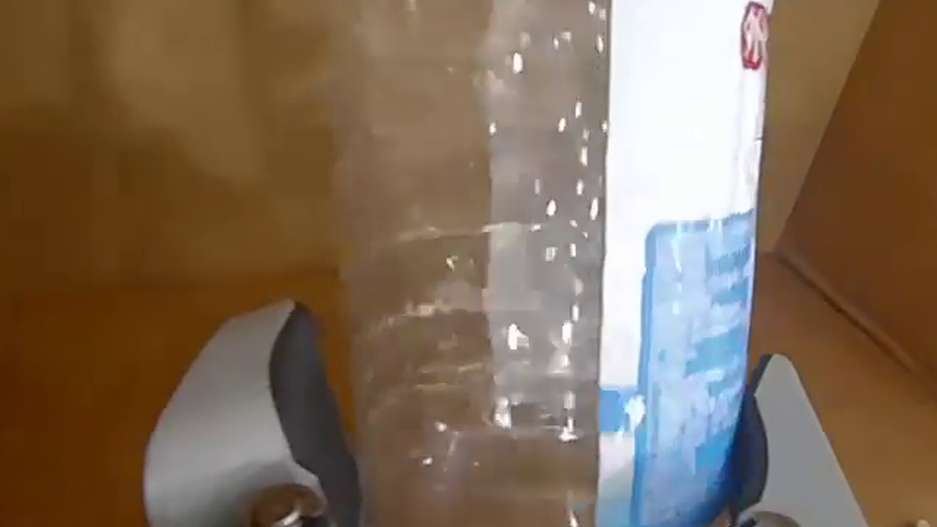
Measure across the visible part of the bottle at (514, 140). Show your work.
Physical size ~ 5.5 cm
Edges: (335, 140), (761, 140)
Size in pixels = 761 - 335 = 426 px
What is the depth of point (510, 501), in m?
0.099
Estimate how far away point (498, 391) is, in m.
0.094
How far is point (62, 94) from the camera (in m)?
0.169
